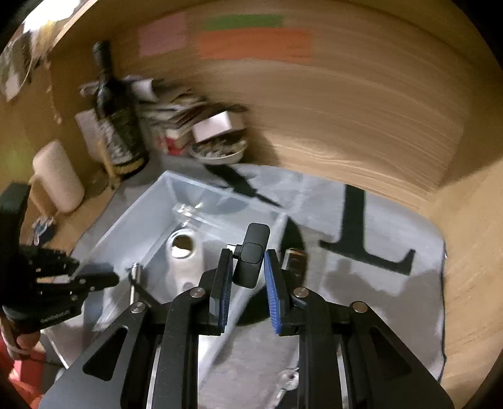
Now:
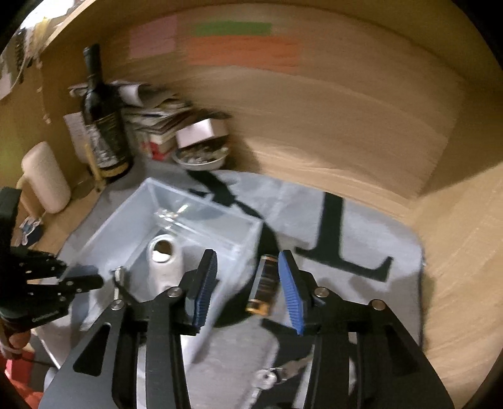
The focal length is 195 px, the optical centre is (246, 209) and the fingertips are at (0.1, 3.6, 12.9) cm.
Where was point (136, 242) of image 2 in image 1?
[153, 238]
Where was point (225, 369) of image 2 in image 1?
[247, 370]
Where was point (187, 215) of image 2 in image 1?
[206, 210]
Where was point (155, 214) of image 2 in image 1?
[173, 209]
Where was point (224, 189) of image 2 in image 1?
[244, 182]
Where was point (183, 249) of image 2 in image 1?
[203, 244]
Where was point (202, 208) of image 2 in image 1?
[222, 202]
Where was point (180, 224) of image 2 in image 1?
[200, 218]
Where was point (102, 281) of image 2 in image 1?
[117, 279]
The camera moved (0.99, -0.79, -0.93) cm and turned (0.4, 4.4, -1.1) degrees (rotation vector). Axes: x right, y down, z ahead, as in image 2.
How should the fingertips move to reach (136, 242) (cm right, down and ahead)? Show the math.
Match in image 1: (153, 238)
Lens distortion: too large to triangulate
Depth ≈ 24.6 cm
Right of the camera ≈ -15.9 cm
Down from the camera ≈ 4.8 cm
From the fingertips = (right, down, depth) − fingertips = (-15.9, 4.8, 24.6) − (0.1, 3.6, 12.9) = (-16.0, 1.2, 11.7) cm
If I closed now, would that point be between the fingertips? no
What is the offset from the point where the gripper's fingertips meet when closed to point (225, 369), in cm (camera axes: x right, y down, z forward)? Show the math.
Match in image 1: (247, 370)
Lens distortion: too large to triangulate
Depth ≈ 15.7 cm
Right of the camera ≈ -2.3 cm
Down from the camera ≈ 17.3 cm
From the fingertips = (right, down, depth) − fingertips = (-2.3, 17.3, 15.7) − (0.1, 3.6, 12.9) = (-2.4, 13.7, 2.8) cm
If I closed now, would that point be between the fingertips? no
